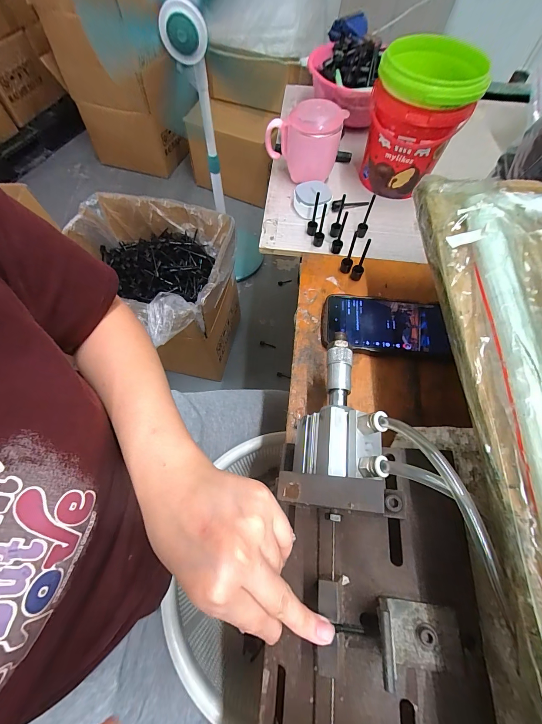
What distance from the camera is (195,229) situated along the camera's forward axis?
903 mm

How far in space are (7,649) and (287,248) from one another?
17.86 inches

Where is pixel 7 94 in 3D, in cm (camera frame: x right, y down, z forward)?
(-133.3, -134.8, 152.8)

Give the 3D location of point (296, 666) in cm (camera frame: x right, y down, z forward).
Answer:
(1.8, 22.0, 21.9)

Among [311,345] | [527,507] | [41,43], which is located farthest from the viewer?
[41,43]

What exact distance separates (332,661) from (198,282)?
0.85 meters

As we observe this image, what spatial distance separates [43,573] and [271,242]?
16.63 inches

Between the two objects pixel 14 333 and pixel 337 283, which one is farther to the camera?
pixel 337 283

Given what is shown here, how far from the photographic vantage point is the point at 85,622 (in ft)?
0.77

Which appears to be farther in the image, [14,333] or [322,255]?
[322,255]

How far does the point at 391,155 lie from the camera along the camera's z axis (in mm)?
432

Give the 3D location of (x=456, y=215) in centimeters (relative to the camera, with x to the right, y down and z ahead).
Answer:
(16.3, -12.8, 26.5)

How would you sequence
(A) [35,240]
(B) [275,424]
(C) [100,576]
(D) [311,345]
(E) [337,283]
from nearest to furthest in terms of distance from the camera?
(A) [35,240], (C) [100,576], (D) [311,345], (E) [337,283], (B) [275,424]

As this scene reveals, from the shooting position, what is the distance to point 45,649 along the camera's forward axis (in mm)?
204

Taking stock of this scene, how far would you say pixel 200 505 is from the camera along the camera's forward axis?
184 millimetres

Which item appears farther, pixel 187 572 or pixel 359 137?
pixel 359 137

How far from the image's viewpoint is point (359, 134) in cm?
56.0

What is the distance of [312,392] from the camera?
0.34m

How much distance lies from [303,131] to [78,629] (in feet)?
1.94

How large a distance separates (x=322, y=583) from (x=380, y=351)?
0.783 feet

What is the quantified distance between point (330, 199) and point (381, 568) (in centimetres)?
45.8

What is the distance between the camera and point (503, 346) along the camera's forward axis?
0.654ft

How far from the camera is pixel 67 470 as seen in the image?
0.604ft
